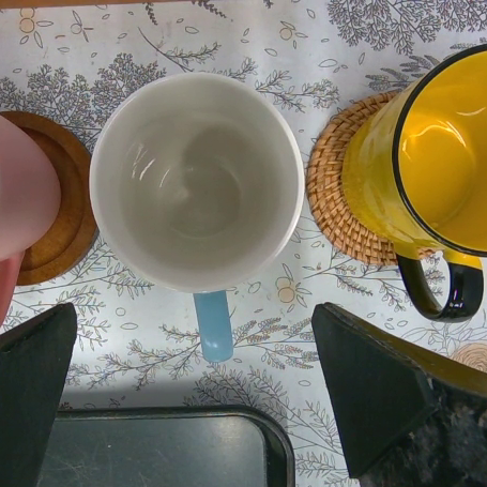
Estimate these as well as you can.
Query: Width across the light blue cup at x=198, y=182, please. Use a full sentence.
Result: The light blue cup at x=198, y=182 is approximately 79 mm in width.
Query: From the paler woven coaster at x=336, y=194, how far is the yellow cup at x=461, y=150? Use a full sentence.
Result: The distance from the paler woven coaster at x=336, y=194 to the yellow cup at x=461, y=150 is 75 mm.
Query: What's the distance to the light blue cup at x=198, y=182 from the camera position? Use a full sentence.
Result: The distance from the camera to the light blue cup at x=198, y=182 is 259 mm.
